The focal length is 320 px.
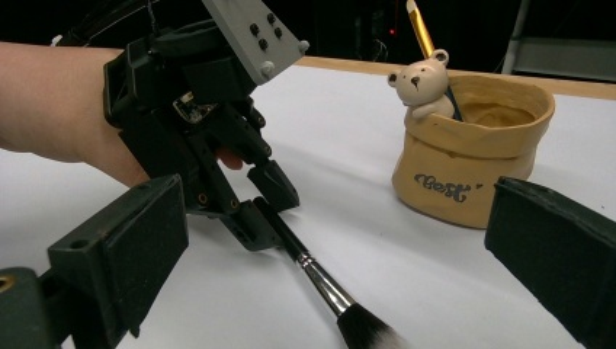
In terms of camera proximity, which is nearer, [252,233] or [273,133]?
[252,233]

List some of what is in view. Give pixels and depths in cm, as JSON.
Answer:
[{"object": "brush", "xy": [320, 279], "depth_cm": 17.9}]

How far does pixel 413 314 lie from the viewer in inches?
6.55

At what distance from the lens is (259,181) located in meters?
0.22

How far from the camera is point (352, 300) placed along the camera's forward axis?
0.546ft

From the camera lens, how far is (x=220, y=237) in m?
0.23

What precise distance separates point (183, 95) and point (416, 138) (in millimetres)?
133

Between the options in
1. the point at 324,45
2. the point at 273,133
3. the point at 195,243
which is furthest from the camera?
the point at 324,45

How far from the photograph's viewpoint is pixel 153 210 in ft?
0.24

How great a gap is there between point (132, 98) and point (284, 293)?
0.13 meters

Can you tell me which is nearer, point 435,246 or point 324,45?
point 435,246

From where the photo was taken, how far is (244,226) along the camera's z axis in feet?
0.64

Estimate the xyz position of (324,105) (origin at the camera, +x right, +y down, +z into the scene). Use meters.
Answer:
(0.021, -0.084, 0.388)

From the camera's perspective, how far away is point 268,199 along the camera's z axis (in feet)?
0.76

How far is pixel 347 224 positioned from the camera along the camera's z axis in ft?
0.74

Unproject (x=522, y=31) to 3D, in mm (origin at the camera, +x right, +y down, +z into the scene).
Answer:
(938, -624, 1367)

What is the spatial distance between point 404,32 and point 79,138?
201.1 centimetres

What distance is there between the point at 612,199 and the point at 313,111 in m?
0.27
